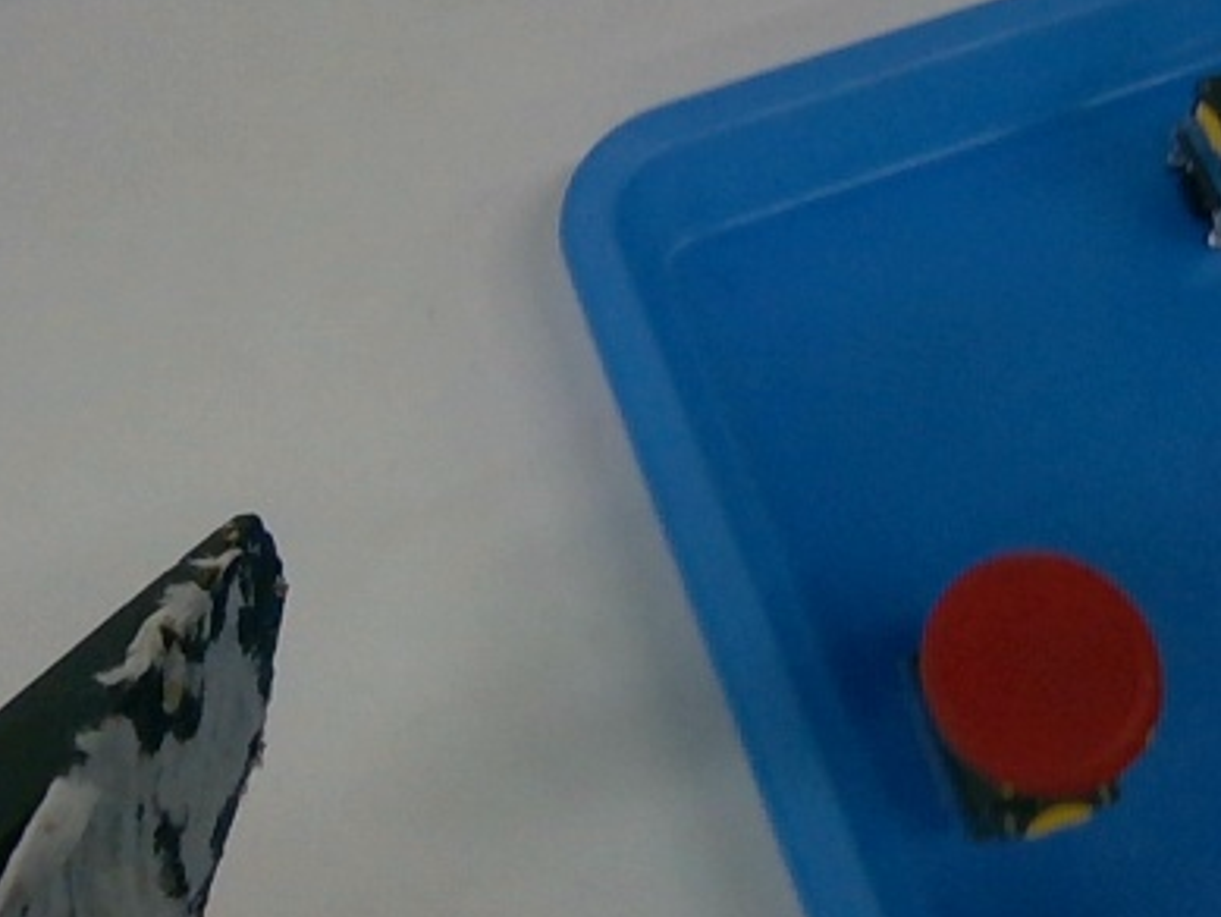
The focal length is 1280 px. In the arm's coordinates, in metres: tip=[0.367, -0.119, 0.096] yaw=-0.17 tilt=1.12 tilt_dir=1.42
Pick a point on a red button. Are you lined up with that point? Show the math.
Red button: pixel (1043, 679)
Going straight down, the gripper lands at: (804, 881)
Offset right in the picture ≈ 0.040 m
Offset up in the picture ≈ 0.022 m
Picture right, in the arm's axes = (cos(yaw), sin(yaw)) = (cos(-0.17), sin(-0.17)) = (0.986, -0.169)
Picture up, in the arm's axes = (-sin(yaw), cos(yaw)) = (0.169, 0.986)
Move = offset right · picture right + offset up · picture up = 0.040 · (0.986, -0.169) + 0.022 · (0.169, 0.986) = (0.043, 0.015) m
New position = tip + move = (0.367, -0.119) + (0.043, 0.015) = (0.410, -0.104) m
Distance to move = √(0.043² + 0.015²) = 0.046 m
Lined up (within 0.02 m)? 0.046 ≥ 0.02, so no
